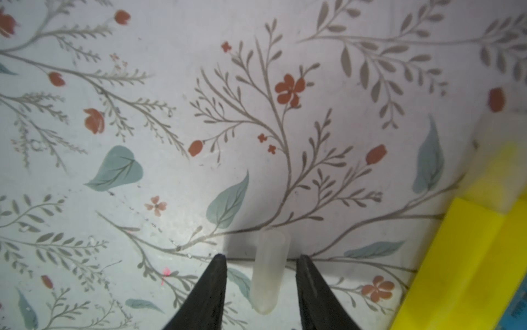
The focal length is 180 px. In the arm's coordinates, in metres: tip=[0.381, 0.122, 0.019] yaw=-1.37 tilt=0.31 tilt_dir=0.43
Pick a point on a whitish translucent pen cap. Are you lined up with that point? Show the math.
Whitish translucent pen cap: pixel (273, 237)
Going straight down, the gripper lands at: (262, 265)
Error right in the image ≈ 0.005 m
Error up in the image ≈ 0.013 m
Image right, in the arm's axes = (cos(yaw), sin(yaw)) = (cos(-1.37), sin(-1.37)) = (0.199, -0.980)
Image up, in the arm's axes = (-sin(yaw), cos(yaw)) = (0.980, 0.199)
Move = error right × image right + error up × image up = 0.005 × (0.199, -0.980) + 0.013 × (0.980, 0.199) = (0.014, -0.002) m
Target = tip + move = (0.381, 0.122) + (0.014, -0.002) = (0.395, 0.120) m
Distance to move = √(0.014² + (-0.002)²) = 0.014 m
Lined up (within 0.02 m)? 0.014 < 0.02, so yes
